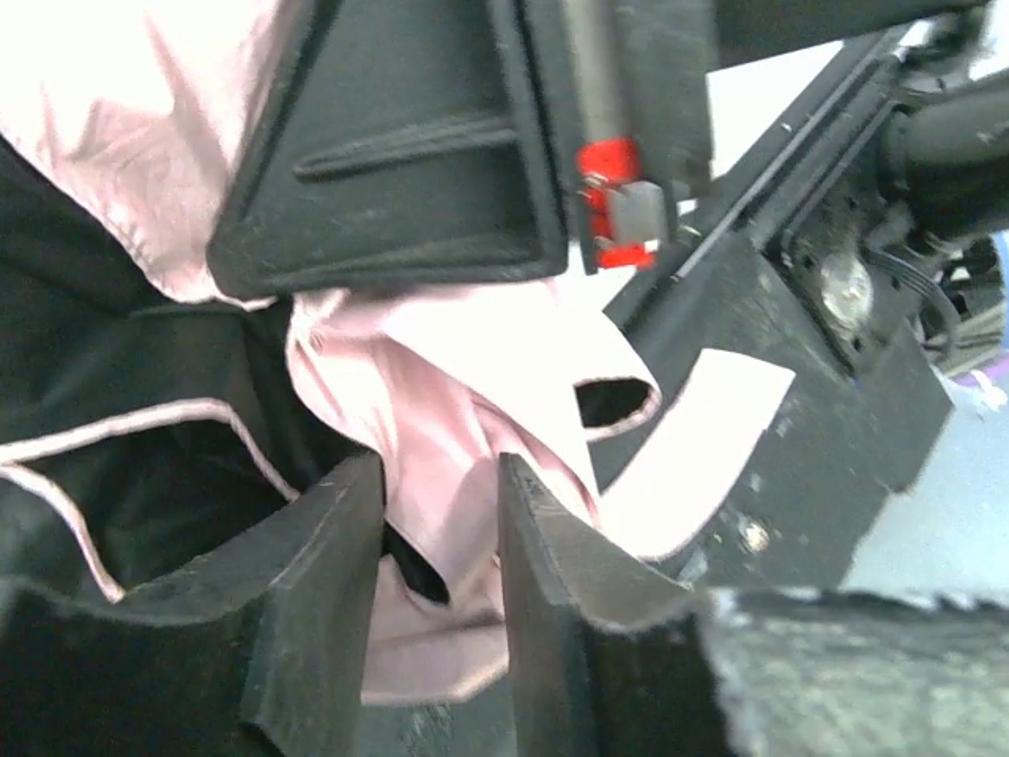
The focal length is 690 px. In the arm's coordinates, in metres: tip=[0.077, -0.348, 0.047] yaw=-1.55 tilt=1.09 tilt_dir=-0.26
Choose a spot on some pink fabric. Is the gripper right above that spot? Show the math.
Pink fabric: at (456, 428)
Where the gripper would land: (443, 462)
Error right in the image ≈ -0.003 m
Error up in the image ≈ 0.006 m
Image right, in the arm's axes = (cos(yaw), sin(yaw)) = (cos(-1.55), sin(-1.55)) = (0.021, -1.000)
Image up, in the arm's axes = (-sin(yaw), cos(yaw)) = (1.000, 0.021)
Move = error right * image right + error up * image up = -0.003 * (0.021, -1.000) + 0.006 * (1.000, 0.021) = (0.006, 0.003) m
New position = tip + move = (0.077, -0.348) + (0.006, 0.003) = (0.083, -0.345) m
Length of the move = sqrt(0.006^2 + 0.003^2) = 0.007 m
Lined up (within 0.02 m)? 0.007 < 0.02, so yes
